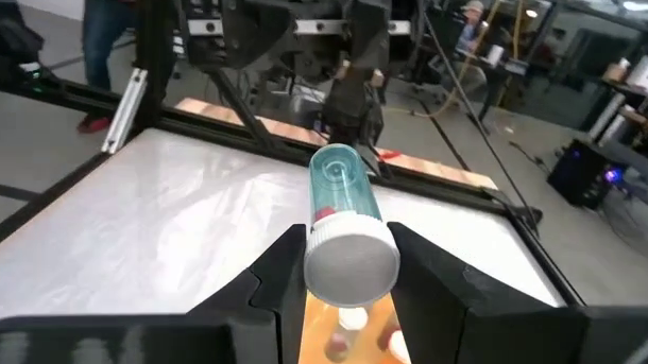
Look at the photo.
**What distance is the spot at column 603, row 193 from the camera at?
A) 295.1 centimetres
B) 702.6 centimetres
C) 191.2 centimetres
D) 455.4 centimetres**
A

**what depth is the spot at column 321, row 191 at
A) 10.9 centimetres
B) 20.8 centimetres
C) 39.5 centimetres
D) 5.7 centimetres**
A

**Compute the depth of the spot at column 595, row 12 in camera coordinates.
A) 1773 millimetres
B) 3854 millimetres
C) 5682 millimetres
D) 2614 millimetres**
B

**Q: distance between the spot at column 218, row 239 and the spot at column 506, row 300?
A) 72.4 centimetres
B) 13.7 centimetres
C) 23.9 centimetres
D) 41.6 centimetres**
D

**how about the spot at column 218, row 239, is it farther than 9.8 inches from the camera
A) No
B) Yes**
B

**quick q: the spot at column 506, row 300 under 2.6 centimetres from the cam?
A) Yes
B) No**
B

